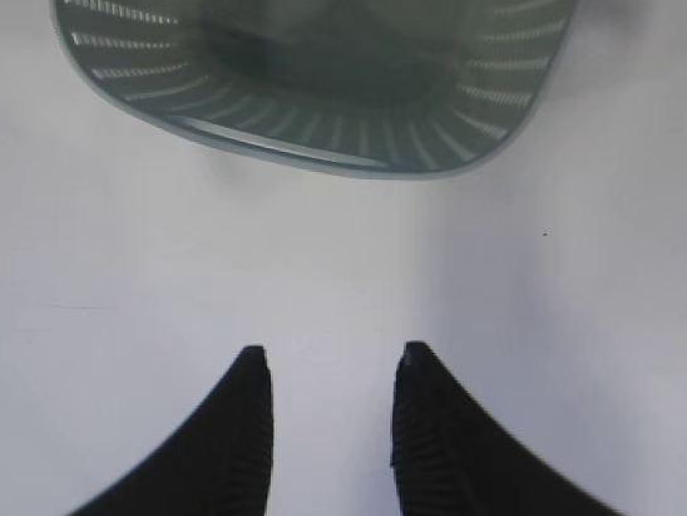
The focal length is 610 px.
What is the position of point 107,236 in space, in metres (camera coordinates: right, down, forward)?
(-0.110, -0.010, 0.285)

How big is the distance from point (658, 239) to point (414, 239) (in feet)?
0.351

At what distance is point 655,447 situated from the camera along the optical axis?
299mm

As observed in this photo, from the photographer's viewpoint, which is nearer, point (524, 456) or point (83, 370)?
point (524, 456)

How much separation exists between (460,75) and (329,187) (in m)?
0.074

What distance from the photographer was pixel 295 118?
0.792ft

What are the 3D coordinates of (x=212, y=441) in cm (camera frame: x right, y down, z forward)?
(-1.8, 2.5, 8.4)

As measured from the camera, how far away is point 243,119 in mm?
219

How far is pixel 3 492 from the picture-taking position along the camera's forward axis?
0.317m

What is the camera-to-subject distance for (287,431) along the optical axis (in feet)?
0.996

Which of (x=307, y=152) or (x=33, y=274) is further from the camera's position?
(x=33, y=274)

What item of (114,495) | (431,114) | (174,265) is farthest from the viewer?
(174,265)

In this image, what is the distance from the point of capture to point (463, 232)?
27.8cm

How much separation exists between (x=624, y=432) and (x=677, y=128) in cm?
14.1

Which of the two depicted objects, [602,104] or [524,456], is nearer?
[524,456]

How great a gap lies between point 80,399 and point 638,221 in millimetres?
274

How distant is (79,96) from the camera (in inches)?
10.64

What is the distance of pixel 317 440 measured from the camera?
11.97 inches

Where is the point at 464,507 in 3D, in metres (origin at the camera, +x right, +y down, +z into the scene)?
(0.013, 0.028, 0.070)

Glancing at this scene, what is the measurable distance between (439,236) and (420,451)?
0.189m

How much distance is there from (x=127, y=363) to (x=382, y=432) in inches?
5.03

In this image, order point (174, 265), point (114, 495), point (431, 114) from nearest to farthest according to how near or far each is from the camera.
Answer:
1. point (114, 495)
2. point (431, 114)
3. point (174, 265)

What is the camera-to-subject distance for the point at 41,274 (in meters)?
0.290
